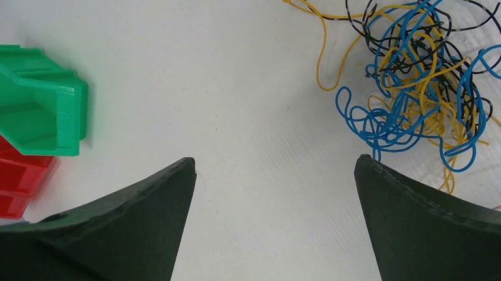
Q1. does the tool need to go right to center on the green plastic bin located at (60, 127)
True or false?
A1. False

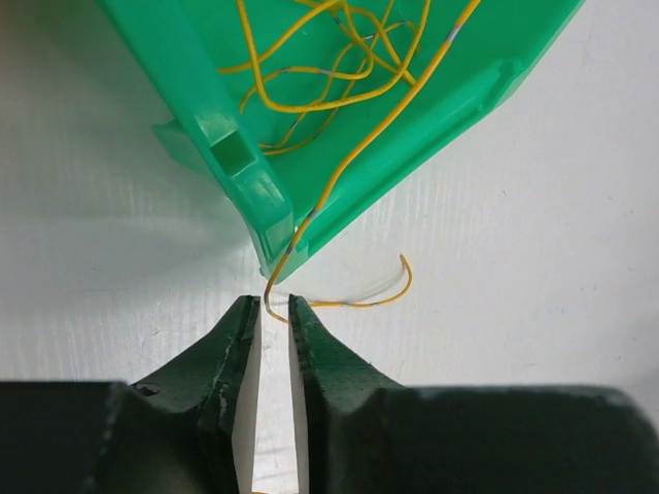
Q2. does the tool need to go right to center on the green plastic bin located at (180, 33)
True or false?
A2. False

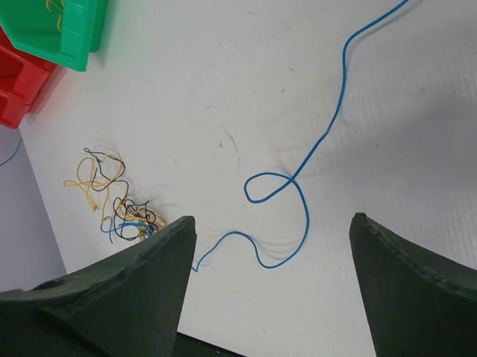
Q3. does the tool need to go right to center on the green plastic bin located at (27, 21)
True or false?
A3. False

